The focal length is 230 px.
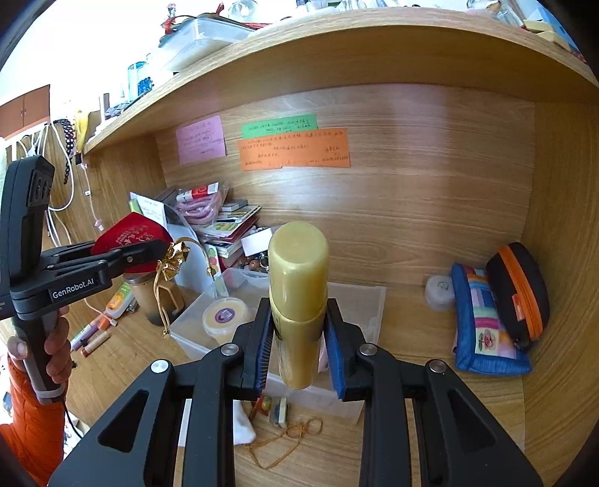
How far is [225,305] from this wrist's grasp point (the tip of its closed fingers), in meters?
0.212

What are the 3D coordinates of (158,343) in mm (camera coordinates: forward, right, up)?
(329, -242, -165)

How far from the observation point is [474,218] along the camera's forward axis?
0.284 m

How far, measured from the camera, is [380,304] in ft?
0.859

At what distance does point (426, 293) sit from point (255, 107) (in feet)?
1.419

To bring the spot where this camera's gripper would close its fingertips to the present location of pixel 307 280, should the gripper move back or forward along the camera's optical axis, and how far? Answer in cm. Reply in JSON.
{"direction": "back", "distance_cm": 4.7}

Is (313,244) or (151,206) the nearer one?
(313,244)

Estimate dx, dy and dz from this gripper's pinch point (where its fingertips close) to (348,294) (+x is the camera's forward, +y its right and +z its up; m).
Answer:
(0.180, 0.071, -0.025)

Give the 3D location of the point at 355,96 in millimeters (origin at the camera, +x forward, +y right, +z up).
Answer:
(275, 87, 222)

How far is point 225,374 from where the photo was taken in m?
0.064

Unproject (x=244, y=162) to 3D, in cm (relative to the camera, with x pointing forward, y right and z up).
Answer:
(41.1, -9.8, 16.4)

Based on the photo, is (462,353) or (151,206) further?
(151,206)

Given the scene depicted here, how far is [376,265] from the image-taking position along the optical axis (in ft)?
1.319

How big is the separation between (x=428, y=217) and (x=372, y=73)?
23.0 centimetres

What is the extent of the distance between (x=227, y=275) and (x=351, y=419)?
0.948ft

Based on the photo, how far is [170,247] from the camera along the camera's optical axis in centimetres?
18.9

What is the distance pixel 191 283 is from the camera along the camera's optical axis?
453 millimetres

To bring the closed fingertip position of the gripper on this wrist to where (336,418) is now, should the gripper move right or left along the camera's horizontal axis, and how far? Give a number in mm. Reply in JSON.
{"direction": "right", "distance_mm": 44}

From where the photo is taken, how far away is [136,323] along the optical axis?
37.2cm

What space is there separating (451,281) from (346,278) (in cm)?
20.2

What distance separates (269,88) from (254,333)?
0.966ft

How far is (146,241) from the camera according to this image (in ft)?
0.545

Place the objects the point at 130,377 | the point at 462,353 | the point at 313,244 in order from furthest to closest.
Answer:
the point at 130,377 > the point at 462,353 > the point at 313,244

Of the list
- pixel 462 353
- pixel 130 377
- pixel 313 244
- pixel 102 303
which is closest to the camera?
pixel 313 244

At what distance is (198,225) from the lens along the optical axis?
398 millimetres

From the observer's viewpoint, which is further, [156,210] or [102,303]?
[102,303]

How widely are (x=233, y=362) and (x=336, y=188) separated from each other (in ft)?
1.111
